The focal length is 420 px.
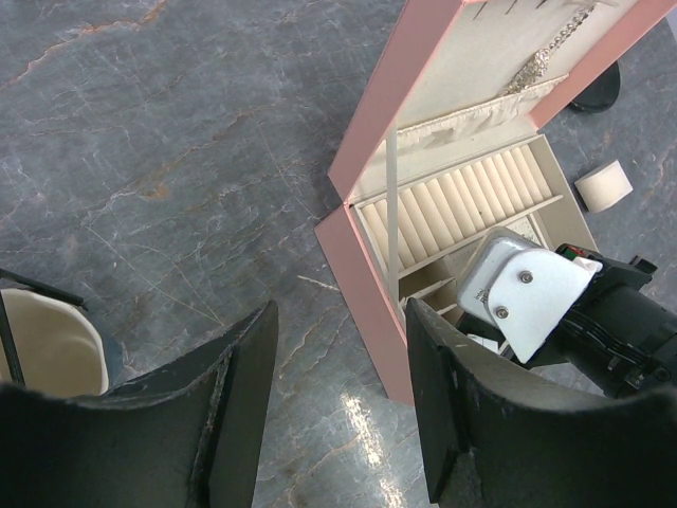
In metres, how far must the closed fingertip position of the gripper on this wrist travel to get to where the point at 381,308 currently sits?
0.18

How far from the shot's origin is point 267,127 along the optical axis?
0.39 metres

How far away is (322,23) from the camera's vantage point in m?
0.43

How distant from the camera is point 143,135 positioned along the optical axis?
1.128 feet

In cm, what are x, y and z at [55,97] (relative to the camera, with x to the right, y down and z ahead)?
(-22.9, -12.5, 32.4)

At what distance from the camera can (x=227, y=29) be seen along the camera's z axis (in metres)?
0.39

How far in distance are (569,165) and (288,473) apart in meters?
0.49

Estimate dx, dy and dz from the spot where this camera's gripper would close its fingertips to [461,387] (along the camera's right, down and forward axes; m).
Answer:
(0.024, 0.006, -0.072)

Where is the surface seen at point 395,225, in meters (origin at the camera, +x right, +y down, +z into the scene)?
(0.032, -0.019, 0.268)

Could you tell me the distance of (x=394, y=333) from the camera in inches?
12.61

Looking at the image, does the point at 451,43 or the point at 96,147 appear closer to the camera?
the point at 451,43

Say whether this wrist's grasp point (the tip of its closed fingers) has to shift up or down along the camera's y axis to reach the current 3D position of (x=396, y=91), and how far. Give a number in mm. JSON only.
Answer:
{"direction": "up", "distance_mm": 103}

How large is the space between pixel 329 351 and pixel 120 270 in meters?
0.18

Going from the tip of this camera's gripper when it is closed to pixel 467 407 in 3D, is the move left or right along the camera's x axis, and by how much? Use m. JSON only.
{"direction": "right", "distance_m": 0.024}

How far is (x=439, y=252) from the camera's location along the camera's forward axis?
0.35 metres

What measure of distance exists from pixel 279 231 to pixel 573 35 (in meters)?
0.27

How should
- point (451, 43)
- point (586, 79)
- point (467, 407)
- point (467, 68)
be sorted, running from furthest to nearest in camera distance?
point (586, 79) > point (467, 68) > point (451, 43) > point (467, 407)

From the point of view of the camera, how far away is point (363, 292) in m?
0.34

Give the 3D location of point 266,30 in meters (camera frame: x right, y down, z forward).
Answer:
(-0.077, -0.221, 0.405)

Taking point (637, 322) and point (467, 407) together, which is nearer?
point (467, 407)

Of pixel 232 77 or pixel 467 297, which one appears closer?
pixel 467 297

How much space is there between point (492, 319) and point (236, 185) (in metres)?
0.25

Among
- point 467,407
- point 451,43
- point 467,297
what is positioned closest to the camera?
point 467,407

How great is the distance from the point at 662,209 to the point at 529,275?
55.3 cm

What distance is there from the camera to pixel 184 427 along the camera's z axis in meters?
0.06

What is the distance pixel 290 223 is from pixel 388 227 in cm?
13.0

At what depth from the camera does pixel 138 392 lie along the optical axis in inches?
2.76
